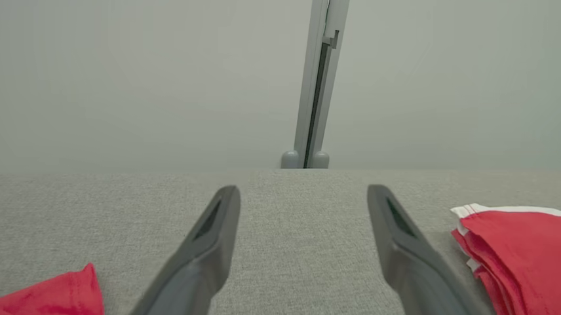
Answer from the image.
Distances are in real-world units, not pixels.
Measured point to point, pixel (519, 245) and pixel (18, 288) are 35 cm apart.
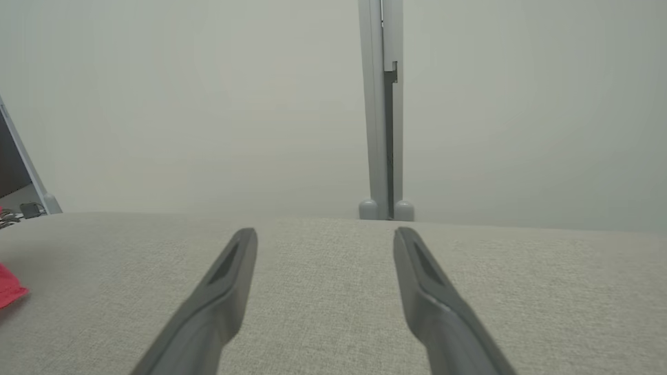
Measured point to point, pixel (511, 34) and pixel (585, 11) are 10 cm apart.
